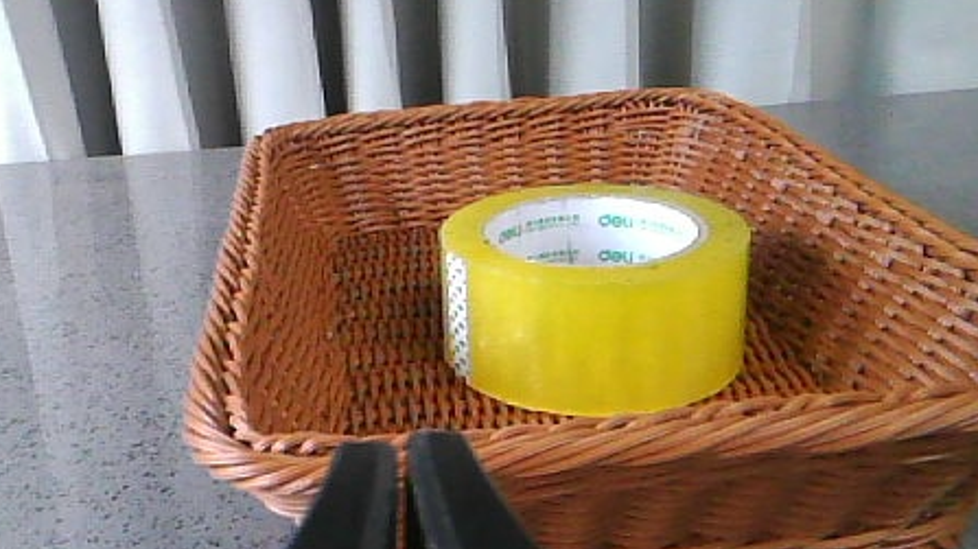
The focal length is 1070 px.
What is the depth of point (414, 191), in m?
0.55
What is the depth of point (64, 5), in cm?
74.0
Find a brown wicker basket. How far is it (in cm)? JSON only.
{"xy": [913, 361], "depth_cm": 33.8}
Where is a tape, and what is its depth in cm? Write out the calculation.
Pixel: (591, 296)
Edge pixels: (445, 299), (744, 299)
Apparent size = 744 - 445 = 299 px
True size ≈ 10.2 cm
Distance from the camera = focal length × true size / apparent size = 1070 × 10.2 / 299 = 36.5 cm
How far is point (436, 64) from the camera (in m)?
0.77
